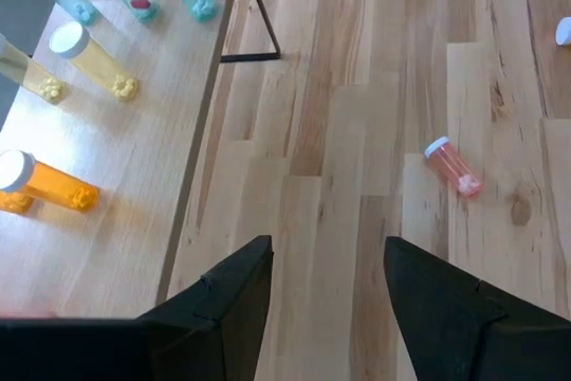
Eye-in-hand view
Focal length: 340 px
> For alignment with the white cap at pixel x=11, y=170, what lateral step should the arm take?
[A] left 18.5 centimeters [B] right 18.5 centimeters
[A]
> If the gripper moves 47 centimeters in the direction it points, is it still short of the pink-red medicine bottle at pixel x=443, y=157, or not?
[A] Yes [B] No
[B]
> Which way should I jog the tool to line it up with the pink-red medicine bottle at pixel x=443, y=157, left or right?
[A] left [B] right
[B]
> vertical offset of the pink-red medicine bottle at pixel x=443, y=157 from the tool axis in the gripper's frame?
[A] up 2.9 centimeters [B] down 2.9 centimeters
[B]
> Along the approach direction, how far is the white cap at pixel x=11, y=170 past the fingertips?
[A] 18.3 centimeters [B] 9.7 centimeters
[B]
